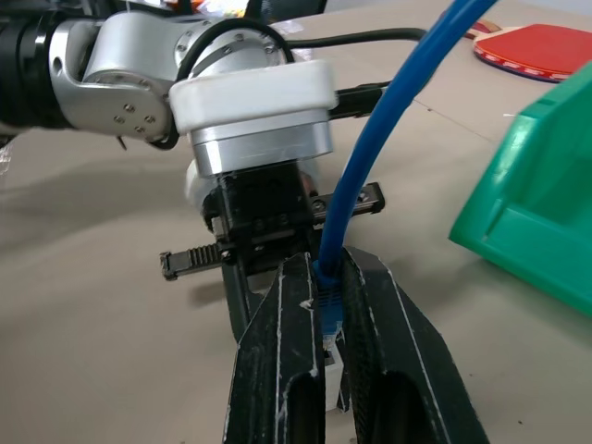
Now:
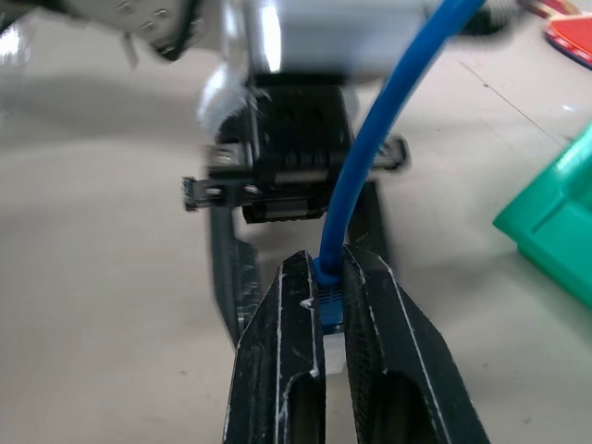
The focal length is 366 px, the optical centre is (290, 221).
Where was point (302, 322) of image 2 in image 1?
on the gripper
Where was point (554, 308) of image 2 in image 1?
[526, 304]
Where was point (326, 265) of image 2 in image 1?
on the gripper
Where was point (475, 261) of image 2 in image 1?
[446, 275]
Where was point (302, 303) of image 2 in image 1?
on the gripper
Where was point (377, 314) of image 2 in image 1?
on the gripper
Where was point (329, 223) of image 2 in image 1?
on the gripper
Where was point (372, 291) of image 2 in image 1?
on the gripper
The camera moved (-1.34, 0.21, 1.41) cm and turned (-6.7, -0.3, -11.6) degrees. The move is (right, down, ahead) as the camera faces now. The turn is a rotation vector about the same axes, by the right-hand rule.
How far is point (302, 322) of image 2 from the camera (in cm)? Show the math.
Match in image 1: it moves with the camera, so can't triangulate
Depth by eye: about 6.7 cm
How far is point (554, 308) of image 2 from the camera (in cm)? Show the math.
Match in image 1: (526, 304)
Lens distortion: small
With the camera's turn undone = (526, 304) rotated by (6.7, 0.3, 11.6) degrees = (506, 305)
Parallax in x = 506 - 554 = -48 px
Pixels from centre = 506 - 290 = 216 px
Depth = (focal length * move right - pixels from centre * move ahead) / parallax = (366 * (-1.34) - 216 * 1.41) / (-48) = (-490.44 - 304.56) / (-48) = -795 / (-48) = 16.6 cm
